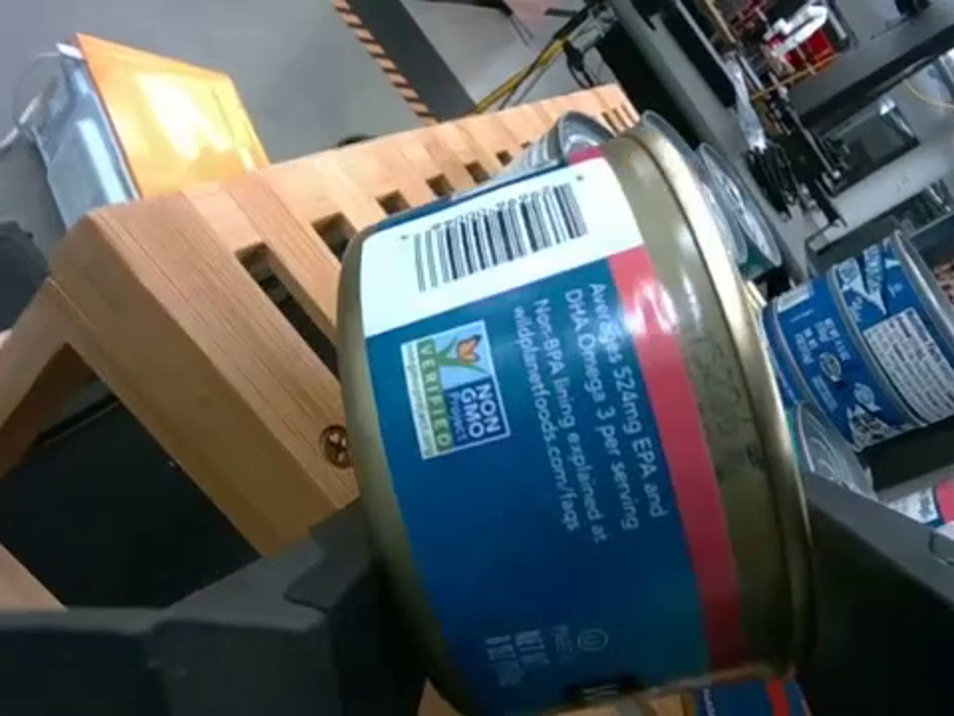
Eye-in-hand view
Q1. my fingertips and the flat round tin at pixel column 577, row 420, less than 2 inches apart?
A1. yes

